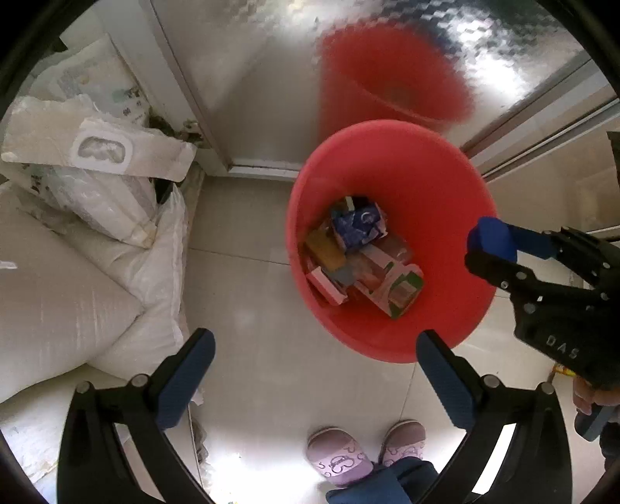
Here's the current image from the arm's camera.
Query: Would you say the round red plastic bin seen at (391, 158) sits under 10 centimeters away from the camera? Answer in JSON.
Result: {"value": false}
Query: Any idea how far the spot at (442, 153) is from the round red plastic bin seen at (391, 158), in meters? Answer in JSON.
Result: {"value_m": 0.055}
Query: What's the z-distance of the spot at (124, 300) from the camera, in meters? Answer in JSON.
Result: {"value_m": 0.186}
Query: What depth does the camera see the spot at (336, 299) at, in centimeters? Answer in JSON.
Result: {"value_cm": 27.8}
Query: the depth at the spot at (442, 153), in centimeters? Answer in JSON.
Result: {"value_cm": 18.3}
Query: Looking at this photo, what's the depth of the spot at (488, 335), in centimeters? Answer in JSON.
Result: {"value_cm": 37.1}
